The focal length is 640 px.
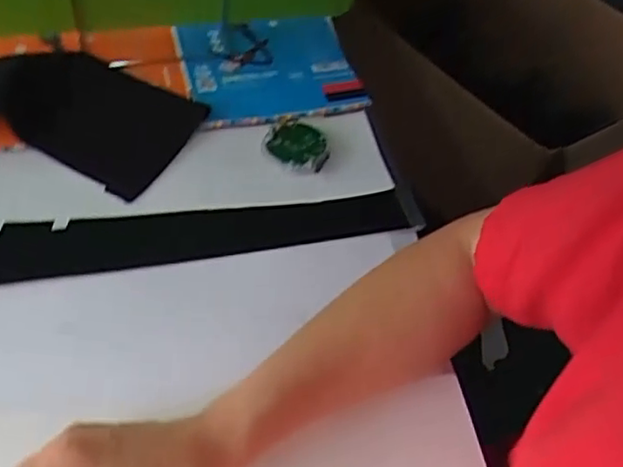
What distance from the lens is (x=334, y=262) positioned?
1.683 feet

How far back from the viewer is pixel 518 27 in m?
1.453

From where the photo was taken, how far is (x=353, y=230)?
0.520 m

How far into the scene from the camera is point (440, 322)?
43.9cm

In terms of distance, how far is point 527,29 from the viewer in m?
1.482

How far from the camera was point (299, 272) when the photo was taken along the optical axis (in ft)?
1.668

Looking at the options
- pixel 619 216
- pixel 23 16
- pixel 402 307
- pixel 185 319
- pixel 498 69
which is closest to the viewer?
pixel 619 216

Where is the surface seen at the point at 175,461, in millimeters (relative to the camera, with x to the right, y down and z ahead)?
(-72, 121, 339)

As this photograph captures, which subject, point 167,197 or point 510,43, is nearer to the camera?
point 167,197

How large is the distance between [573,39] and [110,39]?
3.946ft

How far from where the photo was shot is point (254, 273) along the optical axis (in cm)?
49.9

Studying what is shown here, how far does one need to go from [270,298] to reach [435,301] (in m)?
0.134

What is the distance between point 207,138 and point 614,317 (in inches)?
14.49

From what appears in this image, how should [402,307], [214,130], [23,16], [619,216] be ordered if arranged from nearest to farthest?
1. [619,216]
2. [402,307]
3. [214,130]
4. [23,16]

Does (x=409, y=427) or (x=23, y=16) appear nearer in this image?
(x=409, y=427)

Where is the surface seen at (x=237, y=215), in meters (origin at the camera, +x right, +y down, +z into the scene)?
(-0.061, -0.015, 0.524)

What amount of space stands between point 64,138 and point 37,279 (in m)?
0.276

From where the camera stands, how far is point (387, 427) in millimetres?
442

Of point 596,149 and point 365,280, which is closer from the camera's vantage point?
point 365,280

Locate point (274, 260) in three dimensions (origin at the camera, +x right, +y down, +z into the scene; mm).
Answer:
(-29, 21, 503)

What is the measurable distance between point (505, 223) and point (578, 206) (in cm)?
5.8

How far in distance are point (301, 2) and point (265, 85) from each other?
0.221 metres

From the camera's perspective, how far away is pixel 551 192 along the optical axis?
40.1cm
